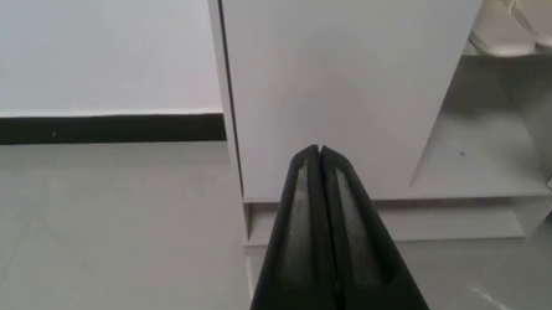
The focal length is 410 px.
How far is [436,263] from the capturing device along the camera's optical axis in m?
0.65

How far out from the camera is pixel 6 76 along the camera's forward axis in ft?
2.26

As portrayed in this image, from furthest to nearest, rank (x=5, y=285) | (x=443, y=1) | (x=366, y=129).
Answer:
(x=5, y=285)
(x=366, y=129)
(x=443, y=1)

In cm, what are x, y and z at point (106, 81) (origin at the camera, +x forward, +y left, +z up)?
(70.1, 28.8, 12.4)

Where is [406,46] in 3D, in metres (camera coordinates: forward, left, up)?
(0.391, -0.125, 0.104)

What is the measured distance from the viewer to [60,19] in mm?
625

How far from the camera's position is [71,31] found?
2.095ft

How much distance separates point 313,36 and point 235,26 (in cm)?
7.2

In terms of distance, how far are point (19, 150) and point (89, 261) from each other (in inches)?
11.52

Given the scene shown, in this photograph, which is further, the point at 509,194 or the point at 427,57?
the point at 509,194

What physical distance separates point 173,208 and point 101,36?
29.8 centimetres

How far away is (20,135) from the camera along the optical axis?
761 mm

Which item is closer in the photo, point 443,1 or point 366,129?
point 443,1

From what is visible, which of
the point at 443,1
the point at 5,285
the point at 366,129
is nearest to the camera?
the point at 443,1

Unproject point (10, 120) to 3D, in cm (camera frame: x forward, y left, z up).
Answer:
(74.2, 47.9, 6.1)

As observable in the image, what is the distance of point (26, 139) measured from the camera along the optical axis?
76.7 centimetres

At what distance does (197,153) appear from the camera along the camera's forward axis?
2.530ft

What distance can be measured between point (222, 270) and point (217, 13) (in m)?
0.42

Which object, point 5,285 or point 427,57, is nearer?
point 427,57

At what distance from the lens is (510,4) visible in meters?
0.49

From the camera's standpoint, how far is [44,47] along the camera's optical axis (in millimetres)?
655

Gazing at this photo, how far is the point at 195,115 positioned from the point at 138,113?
4.07 inches

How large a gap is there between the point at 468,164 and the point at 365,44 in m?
0.30
